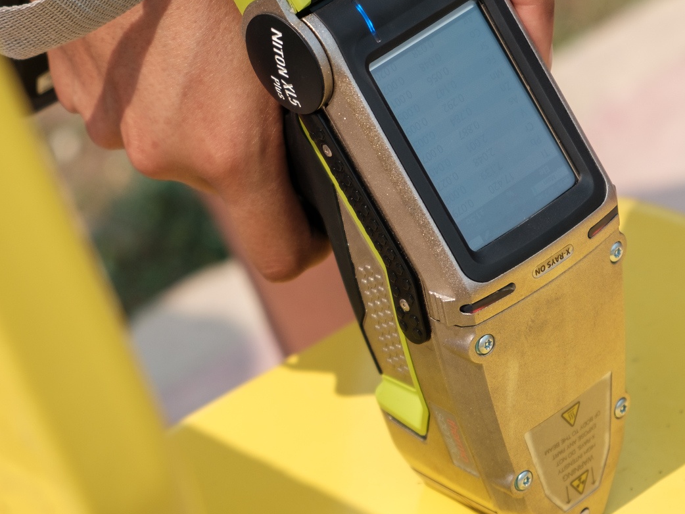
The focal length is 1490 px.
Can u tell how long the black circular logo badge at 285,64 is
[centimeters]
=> 3 cm
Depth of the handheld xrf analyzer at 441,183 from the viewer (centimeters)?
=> 42 cm
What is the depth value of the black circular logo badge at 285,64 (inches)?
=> 16 in
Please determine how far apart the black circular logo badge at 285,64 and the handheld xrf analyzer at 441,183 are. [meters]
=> 0.05 m
